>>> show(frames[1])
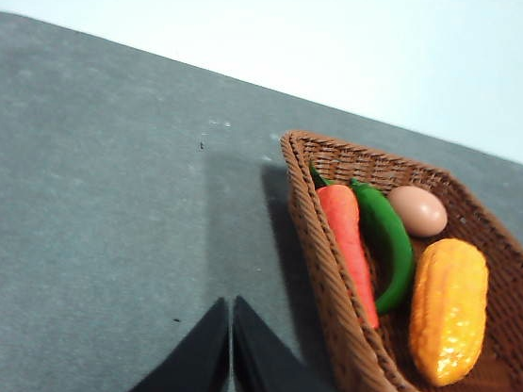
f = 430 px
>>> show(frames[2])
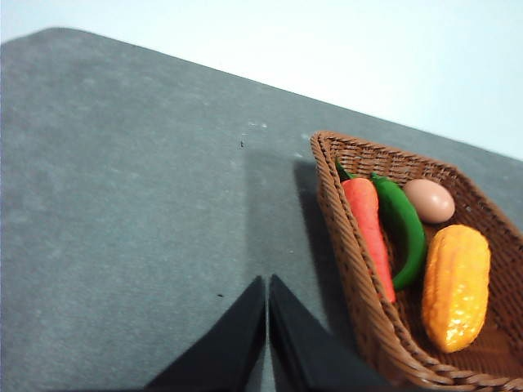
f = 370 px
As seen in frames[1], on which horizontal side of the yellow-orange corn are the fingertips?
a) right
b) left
b
